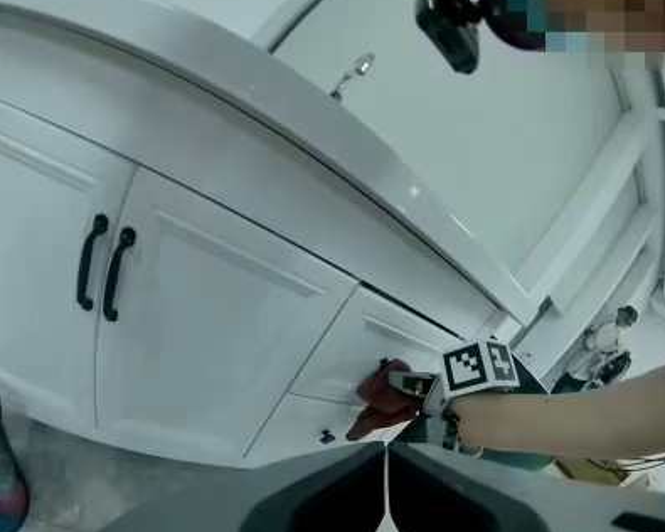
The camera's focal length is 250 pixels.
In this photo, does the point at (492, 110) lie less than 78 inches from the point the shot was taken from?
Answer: yes
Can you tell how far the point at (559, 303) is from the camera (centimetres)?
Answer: 146 centimetres
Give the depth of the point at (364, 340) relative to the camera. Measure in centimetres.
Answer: 40 centimetres
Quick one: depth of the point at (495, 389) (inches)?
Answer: 9 inches
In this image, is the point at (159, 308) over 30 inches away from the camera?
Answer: no
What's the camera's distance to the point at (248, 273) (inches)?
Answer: 12 inches
